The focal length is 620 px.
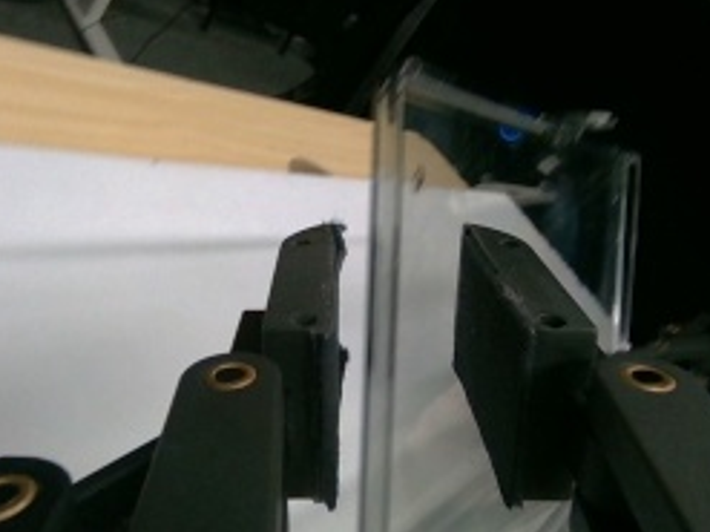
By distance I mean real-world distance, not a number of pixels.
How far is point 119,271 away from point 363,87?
1264 mm

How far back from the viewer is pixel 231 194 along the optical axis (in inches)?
11.26

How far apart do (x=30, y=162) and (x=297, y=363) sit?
0.596 ft

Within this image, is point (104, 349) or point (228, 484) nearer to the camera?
point (228, 484)

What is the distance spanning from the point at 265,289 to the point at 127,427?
0.09 meters

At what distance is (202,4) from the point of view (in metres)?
2.06

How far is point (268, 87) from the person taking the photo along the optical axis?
2.04m

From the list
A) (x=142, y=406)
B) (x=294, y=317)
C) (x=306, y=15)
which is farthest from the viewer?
(x=306, y=15)

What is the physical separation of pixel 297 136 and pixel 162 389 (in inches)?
10.29

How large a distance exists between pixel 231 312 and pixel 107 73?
0.538ft

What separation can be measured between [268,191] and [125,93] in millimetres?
92

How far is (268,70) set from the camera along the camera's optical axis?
2.12 metres

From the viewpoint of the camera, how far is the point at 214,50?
1940mm

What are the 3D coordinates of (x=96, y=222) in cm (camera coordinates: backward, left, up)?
(-21.8, 9.2, 1.5)

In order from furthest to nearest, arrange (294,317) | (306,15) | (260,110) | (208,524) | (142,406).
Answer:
1. (306,15)
2. (260,110)
3. (142,406)
4. (294,317)
5. (208,524)

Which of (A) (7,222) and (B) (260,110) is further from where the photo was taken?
(B) (260,110)

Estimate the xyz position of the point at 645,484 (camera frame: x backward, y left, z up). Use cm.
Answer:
(-5.9, -2.7, -2.0)

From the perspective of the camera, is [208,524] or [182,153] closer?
[208,524]

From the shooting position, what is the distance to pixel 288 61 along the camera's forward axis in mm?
2297

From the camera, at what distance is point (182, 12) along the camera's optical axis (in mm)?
1961

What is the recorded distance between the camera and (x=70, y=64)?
0.981 feet

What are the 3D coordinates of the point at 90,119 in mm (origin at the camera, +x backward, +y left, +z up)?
(-284, 123, 69)

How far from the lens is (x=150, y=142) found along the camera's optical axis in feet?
1.00
